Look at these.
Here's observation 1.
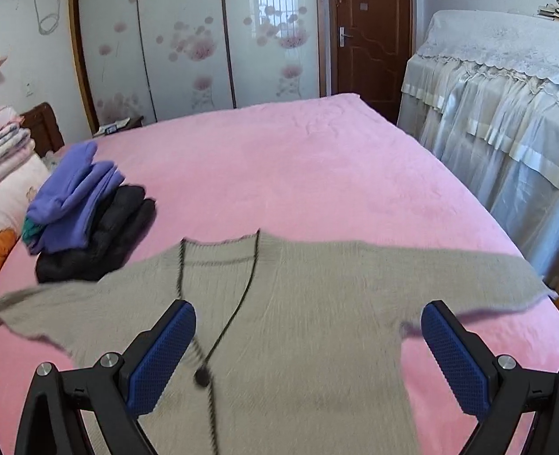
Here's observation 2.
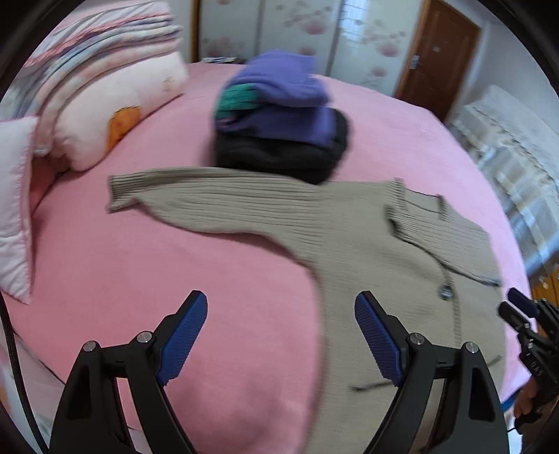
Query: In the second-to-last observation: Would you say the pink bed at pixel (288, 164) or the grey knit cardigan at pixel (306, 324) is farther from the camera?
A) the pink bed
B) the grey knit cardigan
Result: A) the pink bed
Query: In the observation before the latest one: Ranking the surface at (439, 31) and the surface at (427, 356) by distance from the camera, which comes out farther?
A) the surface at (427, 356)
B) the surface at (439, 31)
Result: B) the surface at (439, 31)
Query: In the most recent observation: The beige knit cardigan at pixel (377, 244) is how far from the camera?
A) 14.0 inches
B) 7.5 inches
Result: A) 14.0 inches
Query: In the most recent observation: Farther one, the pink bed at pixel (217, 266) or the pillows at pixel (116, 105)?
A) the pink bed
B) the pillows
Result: B) the pillows
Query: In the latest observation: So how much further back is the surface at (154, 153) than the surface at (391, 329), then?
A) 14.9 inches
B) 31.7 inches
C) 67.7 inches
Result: A) 14.9 inches
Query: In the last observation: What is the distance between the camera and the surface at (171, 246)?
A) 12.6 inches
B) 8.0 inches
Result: A) 12.6 inches
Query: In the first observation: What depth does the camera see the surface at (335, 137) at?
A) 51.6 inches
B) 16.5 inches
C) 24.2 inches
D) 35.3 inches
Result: D) 35.3 inches
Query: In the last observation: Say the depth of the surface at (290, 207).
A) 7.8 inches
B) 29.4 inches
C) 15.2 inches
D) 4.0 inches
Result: C) 15.2 inches
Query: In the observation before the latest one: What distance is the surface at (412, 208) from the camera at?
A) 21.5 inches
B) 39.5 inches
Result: A) 21.5 inches
